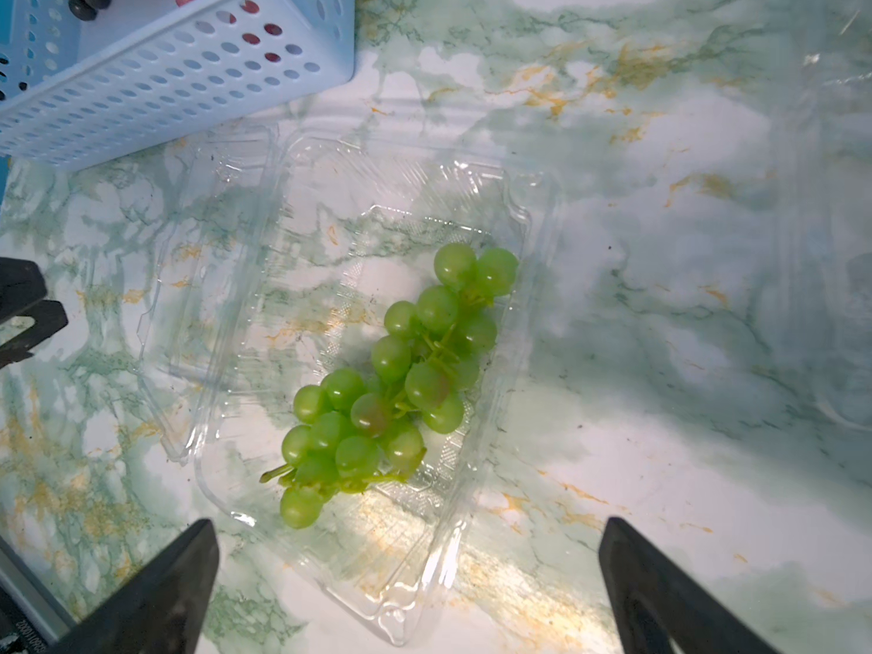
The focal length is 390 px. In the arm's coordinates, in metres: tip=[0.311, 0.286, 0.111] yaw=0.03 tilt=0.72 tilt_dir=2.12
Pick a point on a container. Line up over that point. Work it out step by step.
Container: at (62, 91)
Where the gripper would land: (484, 461)
Gap right in the image: about -0.236 m
Gap up in the image: about 0.196 m
Image right, in the arm's axes = (cos(yaw), sin(yaw)) = (cos(0.03), sin(0.03)) = (1.000, 0.030)
Image up, in the arm's axes = (-sin(yaw), cos(yaw)) = (-0.030, 1.000)
Move = gap right * image right + gap up * image up = -0.236 * (1.000, 0.030) + 0.196 * (-0.030, 1.000) = (-0.242, 0.189) m
Target = tip + move = (0.311, 0.286) + (-0.242, 0.189) = (0.069, 0.475) m
Length of the move = sqrt((-0.242)^2 + 0.189^2) = 0.307 m
Already lined up (within 0.02 m)? 0.307 >= 0.02, so no
